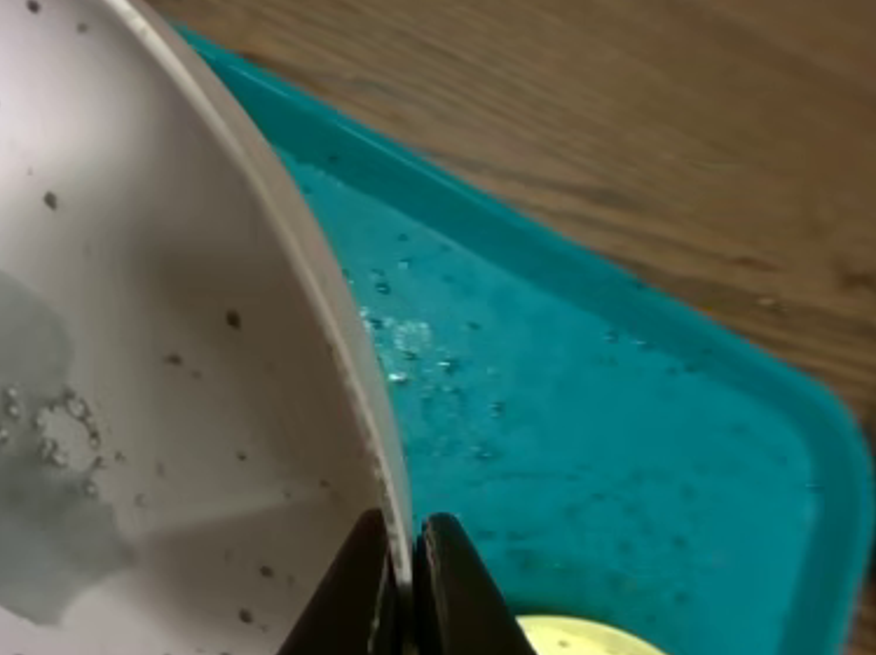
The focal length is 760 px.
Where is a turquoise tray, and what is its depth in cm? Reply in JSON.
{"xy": [642, 464], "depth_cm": 27.7}
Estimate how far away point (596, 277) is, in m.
0.27
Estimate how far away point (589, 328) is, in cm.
27.6
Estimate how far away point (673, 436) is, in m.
0.28
